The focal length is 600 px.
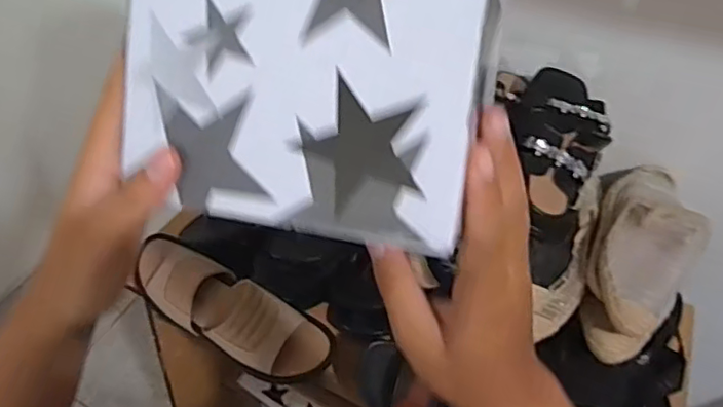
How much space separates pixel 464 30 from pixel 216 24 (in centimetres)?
9.7

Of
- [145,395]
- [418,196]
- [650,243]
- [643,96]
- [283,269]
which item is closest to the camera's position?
[418,196]

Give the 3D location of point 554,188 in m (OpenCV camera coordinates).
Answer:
(0.215, -0.017, 0.717)

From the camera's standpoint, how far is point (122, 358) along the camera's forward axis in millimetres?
1559

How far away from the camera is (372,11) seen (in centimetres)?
22.2

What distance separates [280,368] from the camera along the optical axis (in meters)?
0.780

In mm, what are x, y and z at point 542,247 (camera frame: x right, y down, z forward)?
(201, 49, 710)

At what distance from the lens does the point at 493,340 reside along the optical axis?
0.282 metres

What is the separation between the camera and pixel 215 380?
139.3 cm

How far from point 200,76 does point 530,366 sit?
209 mm

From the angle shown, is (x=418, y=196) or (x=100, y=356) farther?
(x=100, y=356)

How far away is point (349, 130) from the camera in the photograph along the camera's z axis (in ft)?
0.752

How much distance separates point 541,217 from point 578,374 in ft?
0.701

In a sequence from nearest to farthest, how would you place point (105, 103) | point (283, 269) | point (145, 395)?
point (105, 103) → point (283, 269) → point (145, 395)

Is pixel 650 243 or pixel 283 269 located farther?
pixel 283 269

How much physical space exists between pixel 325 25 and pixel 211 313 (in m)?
0.665

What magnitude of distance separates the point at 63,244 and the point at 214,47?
10.5cm

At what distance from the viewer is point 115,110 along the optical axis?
0.249 m

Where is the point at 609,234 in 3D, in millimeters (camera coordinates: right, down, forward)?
(291, 37, 760)

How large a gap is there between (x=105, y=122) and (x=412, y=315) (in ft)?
0.544

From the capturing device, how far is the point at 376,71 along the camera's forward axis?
0.733ft

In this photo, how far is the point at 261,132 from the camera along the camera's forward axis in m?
0.236

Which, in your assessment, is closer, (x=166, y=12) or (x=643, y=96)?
(x=166, y=12)
